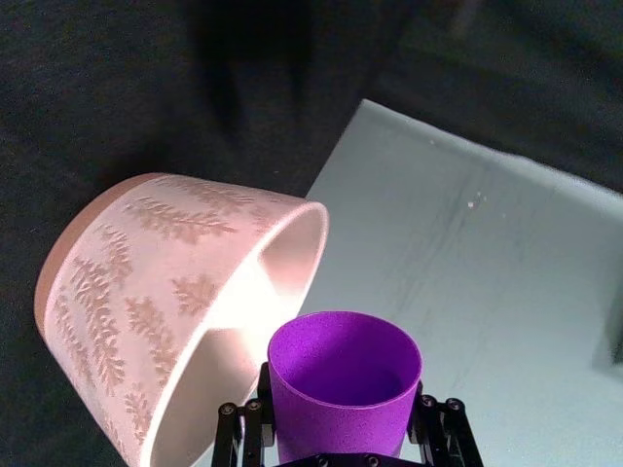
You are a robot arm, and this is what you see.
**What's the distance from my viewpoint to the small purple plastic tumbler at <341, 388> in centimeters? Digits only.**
16.1

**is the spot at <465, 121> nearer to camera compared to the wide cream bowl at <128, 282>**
no

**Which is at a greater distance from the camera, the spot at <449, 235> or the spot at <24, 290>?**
spot at <449, 235>

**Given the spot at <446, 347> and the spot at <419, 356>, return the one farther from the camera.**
spot at <446, 347>

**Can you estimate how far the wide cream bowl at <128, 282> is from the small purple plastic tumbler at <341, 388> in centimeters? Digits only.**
9.5

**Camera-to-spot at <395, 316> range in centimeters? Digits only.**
65.0

